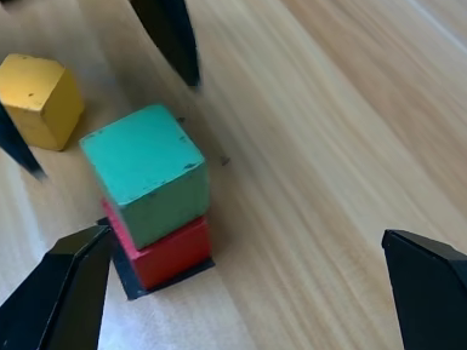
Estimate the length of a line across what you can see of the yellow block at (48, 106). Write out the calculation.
Physical size ≈ 6.0 cm
Opposite edges: (16, 54), (68, 139)
Apparent size = √((68 - 16)² + (139 - 54)²) = 100 px
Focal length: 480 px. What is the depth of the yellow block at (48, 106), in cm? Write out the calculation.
Depth = focal length × physical size / apparent size = 480 × 6.0 / 100 = 28.8 cm
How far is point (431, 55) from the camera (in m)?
0.33
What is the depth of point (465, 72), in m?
0.32
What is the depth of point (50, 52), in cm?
34.6
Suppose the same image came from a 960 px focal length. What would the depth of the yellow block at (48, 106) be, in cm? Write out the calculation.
Depth = focal length × physical size / apparent size = 960 × 6.0 / 100 = 57.6 cm
